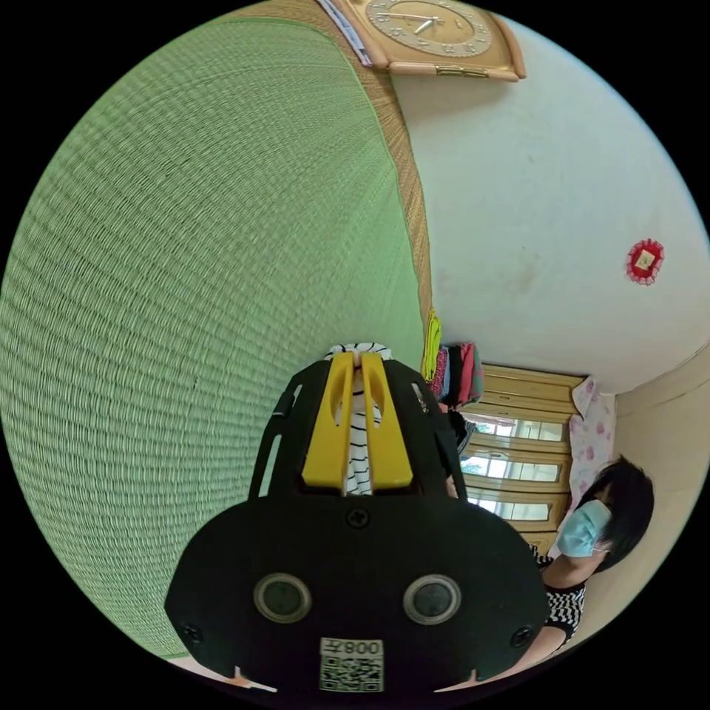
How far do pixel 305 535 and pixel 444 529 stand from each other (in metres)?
0.04

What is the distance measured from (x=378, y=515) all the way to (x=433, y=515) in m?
0.01

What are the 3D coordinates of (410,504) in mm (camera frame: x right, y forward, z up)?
(15, 49, -39)

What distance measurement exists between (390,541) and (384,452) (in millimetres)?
31

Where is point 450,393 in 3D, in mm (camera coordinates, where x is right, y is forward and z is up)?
(571, 1204, -192)

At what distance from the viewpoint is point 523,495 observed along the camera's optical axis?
1085 millimetres

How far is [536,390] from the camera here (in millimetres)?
1285

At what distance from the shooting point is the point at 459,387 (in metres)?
1.18

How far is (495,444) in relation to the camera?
1310mm

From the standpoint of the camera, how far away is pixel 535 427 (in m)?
1.22

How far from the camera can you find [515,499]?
1099mm

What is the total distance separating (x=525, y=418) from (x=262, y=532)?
6.011 feet

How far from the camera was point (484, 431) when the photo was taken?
1.38 m

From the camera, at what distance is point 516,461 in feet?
3.95

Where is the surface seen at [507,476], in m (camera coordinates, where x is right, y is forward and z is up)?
(1.142, 1.191, -0.865)

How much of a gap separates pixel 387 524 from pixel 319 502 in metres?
0.02

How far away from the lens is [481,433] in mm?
1381
